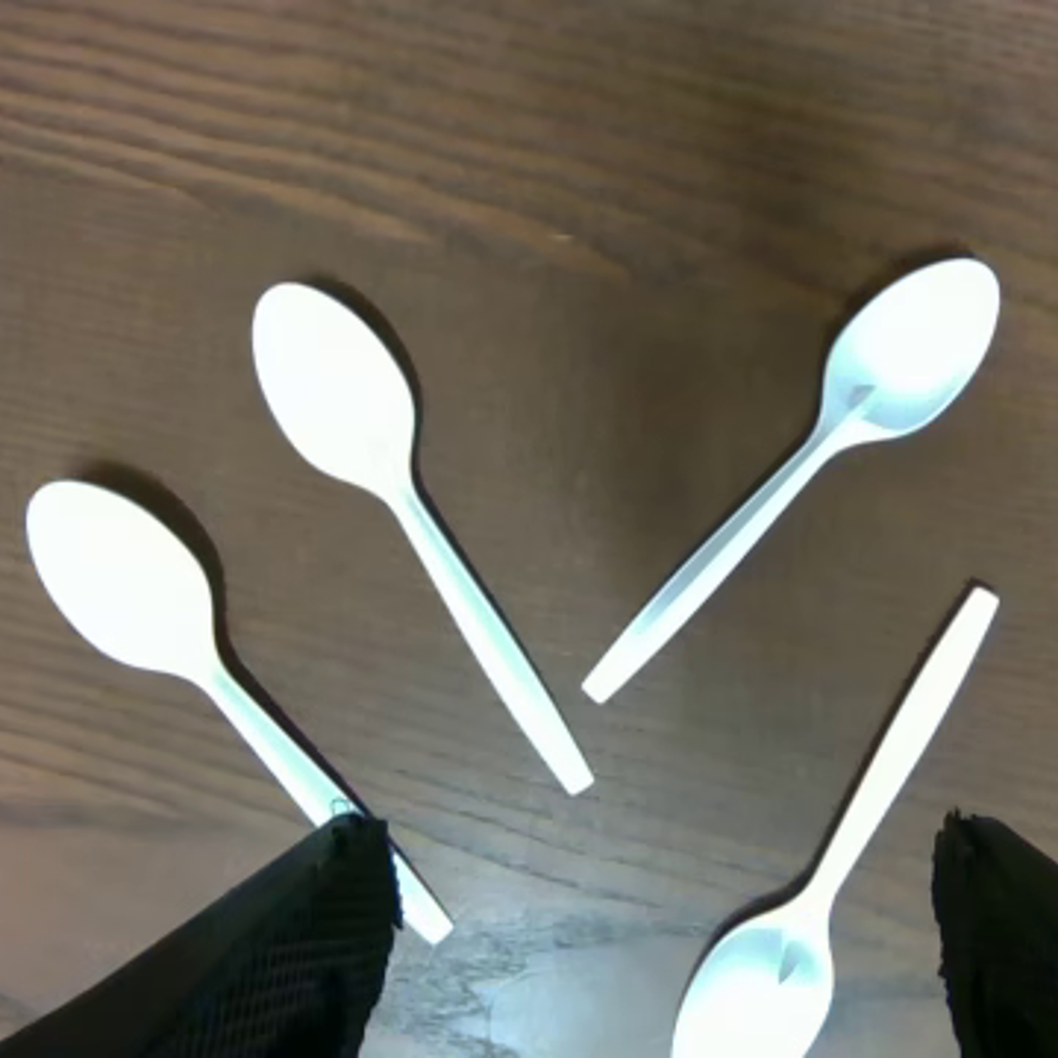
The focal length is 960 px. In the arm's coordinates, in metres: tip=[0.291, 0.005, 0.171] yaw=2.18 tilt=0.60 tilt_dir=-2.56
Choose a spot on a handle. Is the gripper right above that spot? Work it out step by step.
Handle: pixel (480, 621)
Spot straight below the gripper: (635, 734)
Offset right in the picture ≈ -0.045 m
Offset up in the picture ≈ 0.031 m
Picture right, in the arm's axes = (cos(yaw), sin(yaw)) = (cos(2.18), sin(2.18)) = (-0.572, 0.820)
Picture up, in the arm's axes = (-sin(yaw), cos(yaw)) = (-0.820, -0.572)
Move = offset right · picture right + offset up · picture up = -0.045 · (-0.572, 0.820) + 0.031 · (-0.820, -0.572) = (0.000, -0.055) m
Target = tip + move = (0.291, 0.005) + (0.000, -0.055) = (0.291, -0.050) m
Length of the move = √(0.000² + (-0.055)²) = 0.055 m
Lined up (within 0.02 m)? 0.055 ≥ 0.02, so no
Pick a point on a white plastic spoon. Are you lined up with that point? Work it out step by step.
White plastic spoon: pixel (336, 392)
Spot straight below the gripper: (635, 734)
Offset right in the picture ≈ -0.088 m
Offset up in the picture ≈ 0.096 m
Picture right, in the arm's axes = (cos(yaw), sin(yaw)) = (cos(2.18), sin(2.18)) = (-0.572, 0.820)
Picture up, in the arm's axes = (-sin(yaw), cos(yaw)) = (-0.820, -0.572)
Move = offset right · picture right + offset up · picture up = -0.088 · (-0.572, 0.820) + 0.096 · (-0.820, -0.572) = (-0.028, -0.127) m
Target = tip + move = (0.291, 0.005) + (-0.028, -0.127) = (0.263, -0.122) m
Length of the move = √((-0.028)² + (-0.127)²) = 0.130 m
Lined up (within 0.02 m)? 0.130 ≥ 0.02, so no
